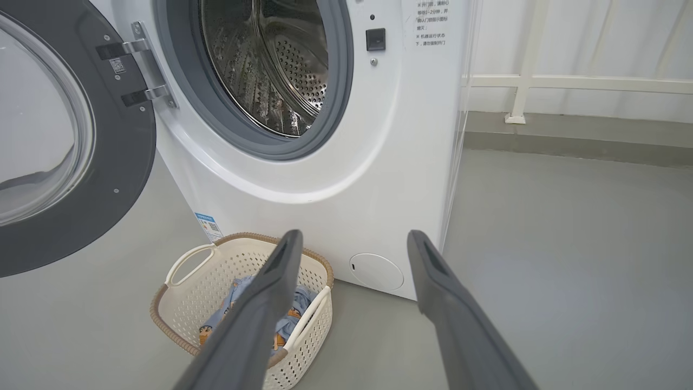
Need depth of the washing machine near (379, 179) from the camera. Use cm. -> The washing machine near (379, 179) sits about 36.2 cm away.
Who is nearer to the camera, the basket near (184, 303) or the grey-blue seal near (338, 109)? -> The grey-blue seal is nearer the lens.
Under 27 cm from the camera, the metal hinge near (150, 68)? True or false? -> false
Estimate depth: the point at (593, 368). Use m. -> It's roughly 0.368 m from the lens.
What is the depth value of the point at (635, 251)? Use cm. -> Somewhere near 52.1 cm.
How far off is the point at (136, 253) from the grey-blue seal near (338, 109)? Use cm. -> It's about 75.7 cm.
